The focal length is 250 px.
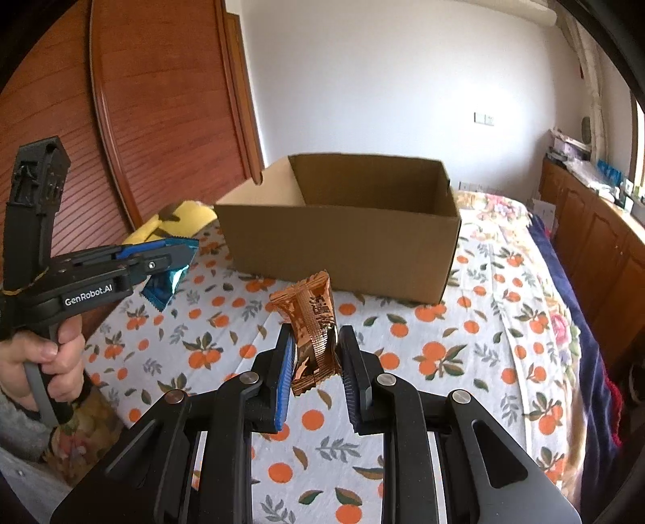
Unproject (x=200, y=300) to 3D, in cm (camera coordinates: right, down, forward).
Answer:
(-17.1, 5.0, 34.0)

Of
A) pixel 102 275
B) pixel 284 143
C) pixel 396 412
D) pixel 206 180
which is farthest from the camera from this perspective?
pixel 284 143

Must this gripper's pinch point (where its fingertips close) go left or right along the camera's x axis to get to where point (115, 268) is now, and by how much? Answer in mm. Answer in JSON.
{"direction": "left", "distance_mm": 114}

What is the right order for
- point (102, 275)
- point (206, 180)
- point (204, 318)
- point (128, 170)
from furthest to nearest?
1. point (206, 180)
2. point (128, 170)
3. point (204, 318)
4. point (102, 275)

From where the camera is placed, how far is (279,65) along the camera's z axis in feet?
5.151

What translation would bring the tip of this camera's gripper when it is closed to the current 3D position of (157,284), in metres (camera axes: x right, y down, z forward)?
(-0.126, -0.023, 0.038)

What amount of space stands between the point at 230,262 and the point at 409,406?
0.391 meters

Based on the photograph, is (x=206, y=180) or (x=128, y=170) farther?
(x=206, y=180)

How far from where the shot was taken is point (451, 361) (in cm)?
22.0

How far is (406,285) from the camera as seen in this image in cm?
27.9

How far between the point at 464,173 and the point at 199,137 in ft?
6.120

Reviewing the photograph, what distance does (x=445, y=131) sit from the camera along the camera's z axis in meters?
1.500

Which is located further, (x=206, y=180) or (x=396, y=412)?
(x=206, y=180)

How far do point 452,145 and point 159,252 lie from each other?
6.714 ft

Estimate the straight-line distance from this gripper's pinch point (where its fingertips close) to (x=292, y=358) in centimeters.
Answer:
3.0

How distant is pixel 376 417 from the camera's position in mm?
65

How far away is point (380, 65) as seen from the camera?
4.430 feet

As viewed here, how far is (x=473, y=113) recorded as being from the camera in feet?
4.281

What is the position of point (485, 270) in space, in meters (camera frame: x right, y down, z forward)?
(0.258, 0.005, 0.314)

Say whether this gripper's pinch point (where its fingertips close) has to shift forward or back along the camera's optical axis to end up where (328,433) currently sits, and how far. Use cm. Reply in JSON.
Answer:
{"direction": "forward", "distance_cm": 5.5}

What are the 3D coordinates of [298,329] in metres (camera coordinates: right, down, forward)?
(-0.008, 0.028, 0.109)

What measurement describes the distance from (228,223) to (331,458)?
11.77 inches

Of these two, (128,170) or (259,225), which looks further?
(128,170)

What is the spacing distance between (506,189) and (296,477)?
226.1cm

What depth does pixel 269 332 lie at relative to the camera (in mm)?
285

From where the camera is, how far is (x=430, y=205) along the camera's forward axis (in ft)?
1.370

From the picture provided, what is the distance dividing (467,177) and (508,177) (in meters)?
0.383
